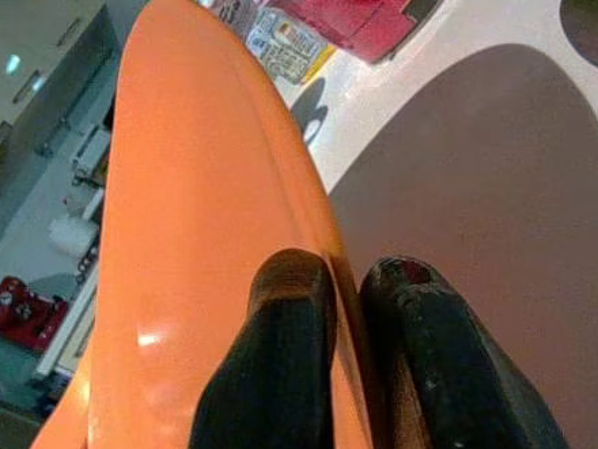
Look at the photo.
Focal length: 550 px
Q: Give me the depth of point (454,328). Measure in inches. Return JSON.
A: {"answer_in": 2.8}
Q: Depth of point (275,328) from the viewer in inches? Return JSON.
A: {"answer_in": 2.8}
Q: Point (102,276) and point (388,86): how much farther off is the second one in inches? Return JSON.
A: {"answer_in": 2.0}
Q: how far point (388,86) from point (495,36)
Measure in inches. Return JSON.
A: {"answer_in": 3.8}
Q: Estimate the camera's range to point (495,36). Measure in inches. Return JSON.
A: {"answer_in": 9.0}
